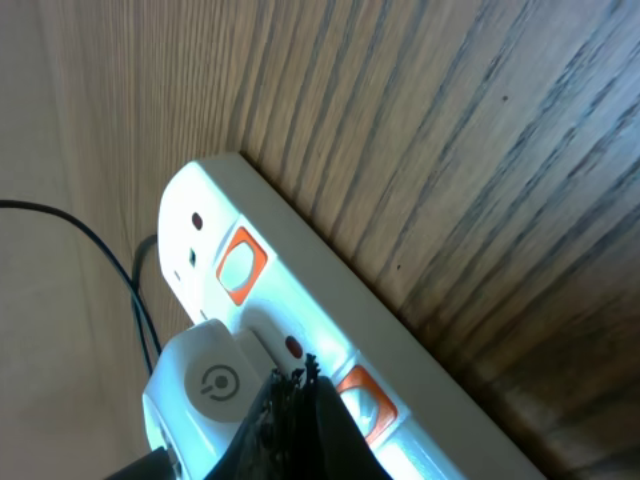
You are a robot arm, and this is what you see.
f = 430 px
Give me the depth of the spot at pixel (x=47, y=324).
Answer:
553 mm
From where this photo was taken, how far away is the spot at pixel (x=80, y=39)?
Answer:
265 mm
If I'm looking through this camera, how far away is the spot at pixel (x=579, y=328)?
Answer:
85 mm
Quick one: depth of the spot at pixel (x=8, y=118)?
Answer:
352 mm
